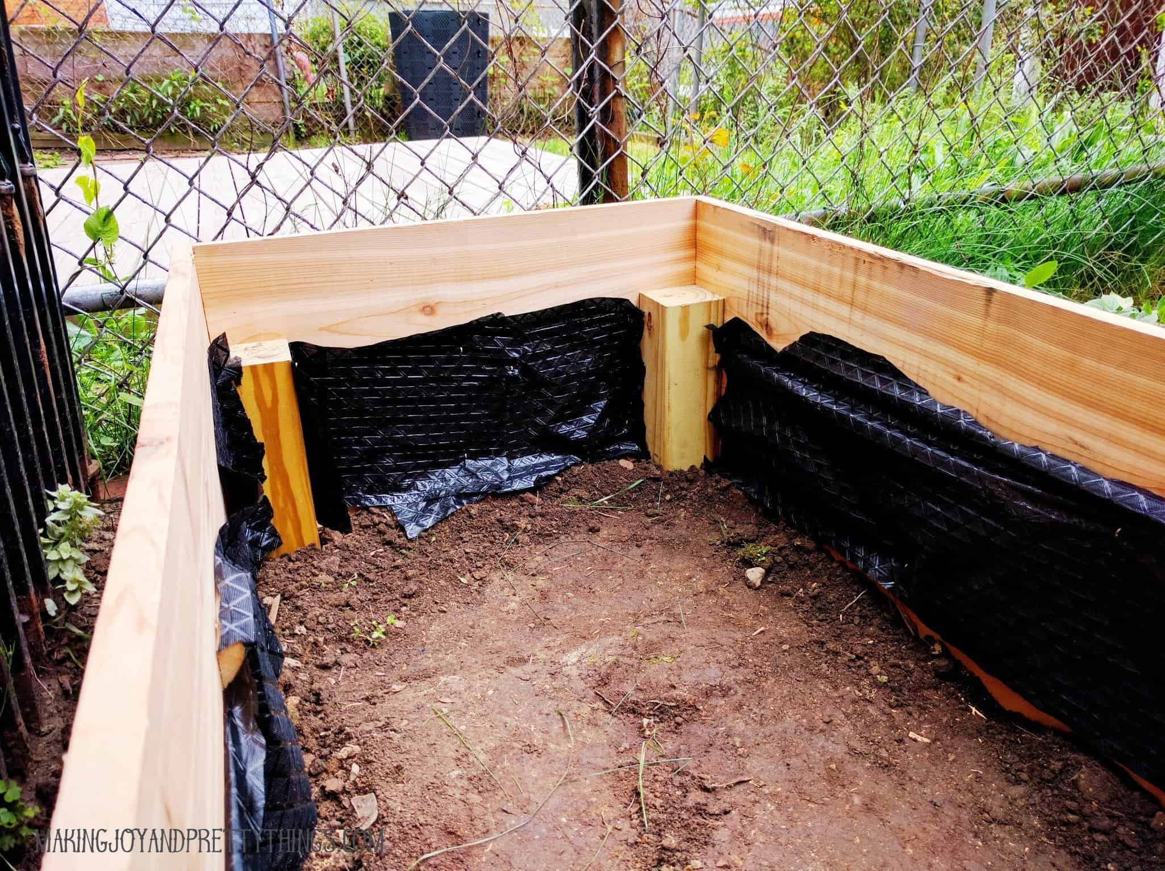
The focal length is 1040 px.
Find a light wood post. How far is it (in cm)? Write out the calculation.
Location: (279, 439)
Edge pixels: (260, 341), (300, 546)
Size in pixels = √((300 - 260)² + (546 - 341)²) = 209 px
Actual size ≈ 30.0 cm
Depth = focal length · actual size / size in pixels = 1040 · 30.0 / 209 = 149.3 cm
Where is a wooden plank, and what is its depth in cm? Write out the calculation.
Location: (439, 271)
Edge pixels: (205, 300), (694, 240)
Size in pixels = √((694 - 205)² + (300 - 240)²) = 493 px
Actual size ≈ 74.9 cm
Depth = focal length · actual size / size in pixels = 1040 · 74.9 / 493 = 158.0 cm
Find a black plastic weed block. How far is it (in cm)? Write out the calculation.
Location: (470, 407)
Edge pixels: (305, 446), (641, 365)
Size in pixels = √((641 - 305)² + (446 - 365)²) = 346 px
Actual size ≈ 54.8 cm
Depth = focal length · actual size / size in pixels = 1040 · 54.8 / 346 = 164.7 cm
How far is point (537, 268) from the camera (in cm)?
163.7
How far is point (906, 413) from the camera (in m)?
1.38
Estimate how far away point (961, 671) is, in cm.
136.2
